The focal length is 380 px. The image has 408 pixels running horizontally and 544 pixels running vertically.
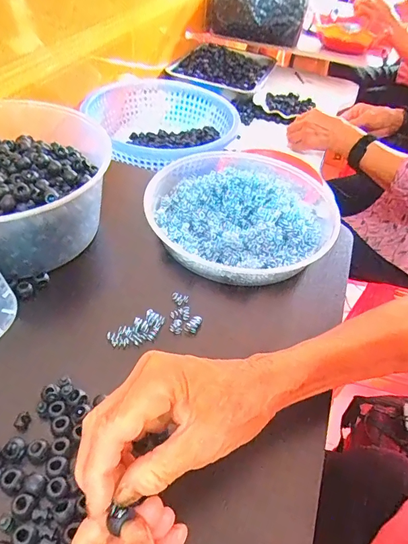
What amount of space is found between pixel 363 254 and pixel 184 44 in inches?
35.34

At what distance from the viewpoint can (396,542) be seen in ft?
1.167

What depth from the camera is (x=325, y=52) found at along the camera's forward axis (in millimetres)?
1081

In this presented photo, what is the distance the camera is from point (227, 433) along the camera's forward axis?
220 mm

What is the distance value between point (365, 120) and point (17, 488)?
2.901 ft

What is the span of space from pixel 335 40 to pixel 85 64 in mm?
703

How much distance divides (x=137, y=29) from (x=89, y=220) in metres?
1.162

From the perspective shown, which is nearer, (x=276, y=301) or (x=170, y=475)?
(x=170, y=475)

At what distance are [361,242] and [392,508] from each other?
504mm

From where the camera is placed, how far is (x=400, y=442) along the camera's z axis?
706 mm

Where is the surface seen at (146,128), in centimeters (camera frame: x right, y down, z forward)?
(-12.4, -30.9, 82.4)

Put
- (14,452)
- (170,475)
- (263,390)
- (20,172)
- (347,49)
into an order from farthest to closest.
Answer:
(347,49) > (20,172) > (14,452) > (263,390) > (170,475)

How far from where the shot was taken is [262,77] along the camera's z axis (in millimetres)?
1021

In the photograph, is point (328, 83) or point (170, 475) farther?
point (328, 83)

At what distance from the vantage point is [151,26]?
125.5 cm

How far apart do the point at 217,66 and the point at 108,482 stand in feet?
3.456

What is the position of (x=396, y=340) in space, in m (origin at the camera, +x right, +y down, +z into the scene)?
(0.146, 0.052, 0.291)

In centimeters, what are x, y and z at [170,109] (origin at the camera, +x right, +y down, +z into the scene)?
(-7.1, -34.4, 81.1)

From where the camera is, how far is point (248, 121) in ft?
2.994

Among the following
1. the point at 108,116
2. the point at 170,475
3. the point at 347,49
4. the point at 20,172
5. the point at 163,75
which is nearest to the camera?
the point at 170,475

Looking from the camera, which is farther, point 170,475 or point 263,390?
point 263,390

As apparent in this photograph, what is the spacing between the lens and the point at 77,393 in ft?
1.014

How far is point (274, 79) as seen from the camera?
1093 mm
